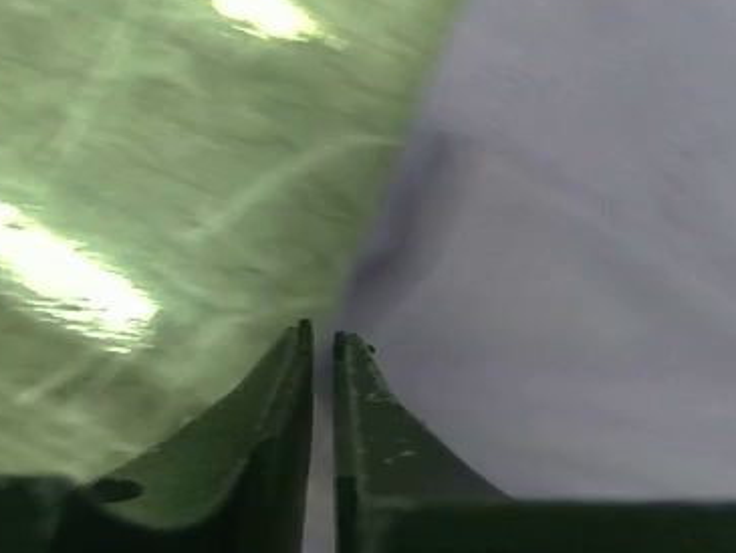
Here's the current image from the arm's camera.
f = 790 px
Camera-to-spot at pixel (x=170, y=289) range (inches)?
7.1 inches

At what distance from the camera does the spot at pixel (x=466, y=212) appear (inches)?
7.2 inches

Depth reading at the spot at pixel (x=728, y=17) (inches)?
7.1 inches

How distant is the spot at pixel (x=466, y=212) from the spot at pixel (x=45, y=422) (inches)?
4.3 inches

Along the viewing direction, how far away is the spot at pixel (x=726, y=158) (inches)?
7.4 inches

If you measured straight from the spot at pixel (x=728, y=17) to the spot at pixel (x=170, y=289) with a ruler, what would you get (inches)?
5.6 inches

Is the separation between the spot at pixel (x=95, y=223) and the camera under 10 inches? (yes/no)
yes

